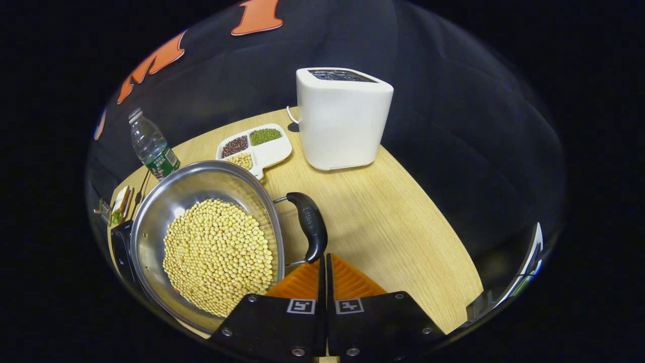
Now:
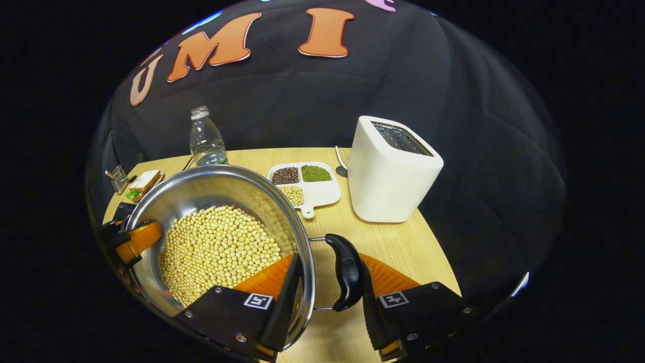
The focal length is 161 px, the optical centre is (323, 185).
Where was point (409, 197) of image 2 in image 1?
[367, 133]
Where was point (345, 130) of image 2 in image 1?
[290, 88]
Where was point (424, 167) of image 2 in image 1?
[371, 95]
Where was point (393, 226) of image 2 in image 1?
[358, 171]
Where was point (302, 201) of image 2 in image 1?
[250, 166]
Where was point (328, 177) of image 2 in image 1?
[278, 135]
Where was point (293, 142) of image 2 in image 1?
[244, 116]
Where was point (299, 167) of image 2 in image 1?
[248, 134]
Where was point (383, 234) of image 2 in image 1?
[348, 182]
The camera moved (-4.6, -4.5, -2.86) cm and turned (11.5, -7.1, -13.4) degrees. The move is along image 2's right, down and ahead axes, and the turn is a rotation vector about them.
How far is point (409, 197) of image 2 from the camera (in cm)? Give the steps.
Match in image 1: (367, 133)
Lens distortion: too large to triangulate
Depth ≈ 23.5 cm
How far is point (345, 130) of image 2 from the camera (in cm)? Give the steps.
Match in image 1: (290, 88)
Lens distortion: too large to triangulate
Depth ≈ 58.9 cm
